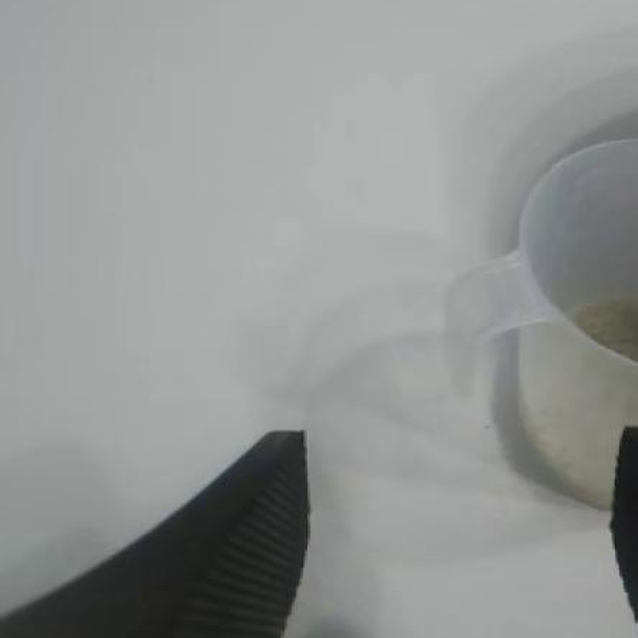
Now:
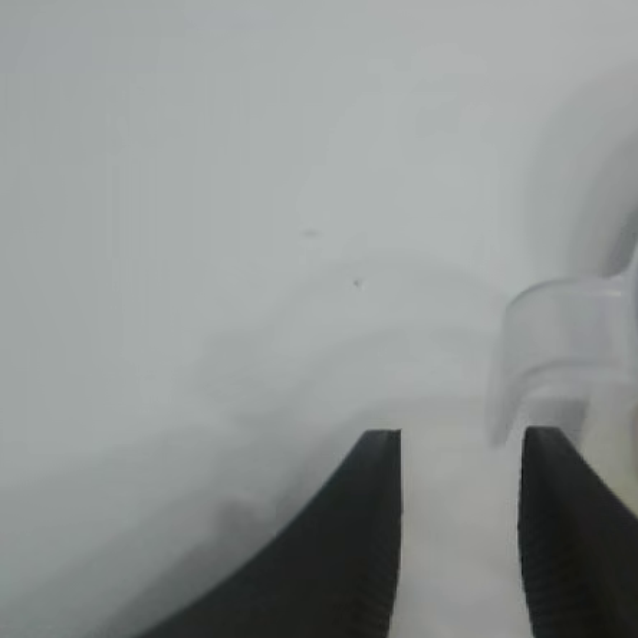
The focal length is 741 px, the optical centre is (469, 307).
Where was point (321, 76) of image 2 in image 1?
[288, 78]
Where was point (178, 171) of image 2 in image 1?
[173, 162]
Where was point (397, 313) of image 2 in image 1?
[351, 265]
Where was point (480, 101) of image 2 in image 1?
[421, 91]
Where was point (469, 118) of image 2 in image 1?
[411, 106]
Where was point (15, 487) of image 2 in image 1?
[62, 403]
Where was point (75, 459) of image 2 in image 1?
[105, 381]
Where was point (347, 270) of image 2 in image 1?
[311, 233]
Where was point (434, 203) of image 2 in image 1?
[382, 177]
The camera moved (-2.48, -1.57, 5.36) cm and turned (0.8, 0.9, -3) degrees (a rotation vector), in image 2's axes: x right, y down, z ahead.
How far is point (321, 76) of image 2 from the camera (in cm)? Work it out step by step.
In image 1: (288, 78)
Lens distortion: small
Corrected for the turn = (288, 78) rotated by (-0.8, -0.9, 3) degrees = (288, 79)
Shift in x = 288 - 321 = -33 px
Pixels from centre = 288 - 469 = -181 px
Depth = (focal length × move right - pixels from centre × move ahead) / shift = (741 × (-2.48) - (-181) × 5.36) / (-33) = (-1837.68 - (-970.16)) / (-33) = -867.52 / (-33) = 26.3 cm
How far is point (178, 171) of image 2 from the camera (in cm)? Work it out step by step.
In image 1: (173, 162)
Lens distortion: small
Corrected for the turn = (173, 162) rotated by (-0.8, -0.9, 3) degrees = (168, 156)
Shift in y = 156 - 171 = -15 px
Pixels from centre = 156 - 307 = -151 px
Depth = (focal length × move down - pixels from centre × move ahead) / shift = (741 × (-1.57) - (-151) × 5.36) / (-15) = (-1163.37 - (-809.36)) / (-15) = -354.01 / (-15) = 23.6 cm
